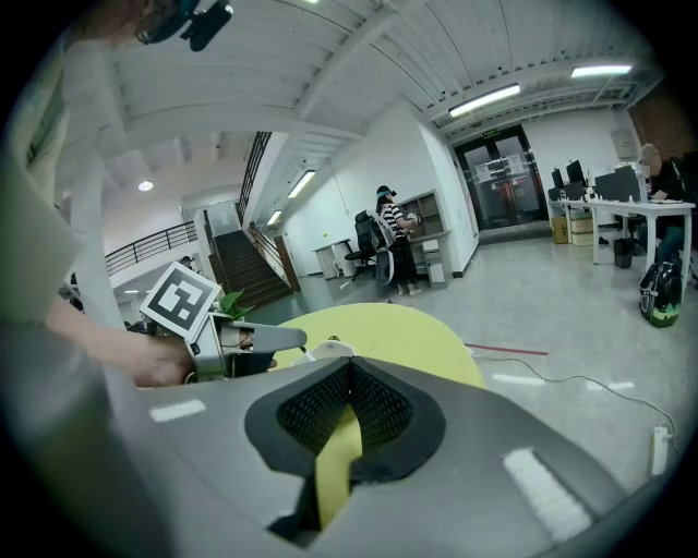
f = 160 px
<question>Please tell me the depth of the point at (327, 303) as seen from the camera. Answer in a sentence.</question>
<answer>The point at (327, 303) is at a depth of 213.7 centimetres.</answer>
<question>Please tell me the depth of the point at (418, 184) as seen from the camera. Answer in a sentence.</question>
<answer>The point at (418, 184) is at a depth of 203.0 centimetres.</answer>
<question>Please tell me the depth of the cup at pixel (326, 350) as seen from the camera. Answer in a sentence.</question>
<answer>The cup at pixel (326, 350) is at a depth of 21.3 centimetres.</answer>
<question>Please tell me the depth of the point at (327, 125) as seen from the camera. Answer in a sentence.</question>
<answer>The point at (327, 125) is at a depth of 180.8 centimetres.</answer>
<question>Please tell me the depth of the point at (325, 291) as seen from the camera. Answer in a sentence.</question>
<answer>The point at (325, 291) is at a depth of 271.9 centimetres.</answer>
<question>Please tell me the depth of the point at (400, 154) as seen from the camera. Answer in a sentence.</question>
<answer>The point at (400, 154) is at a depth of 202.1 centimetres.</answer>
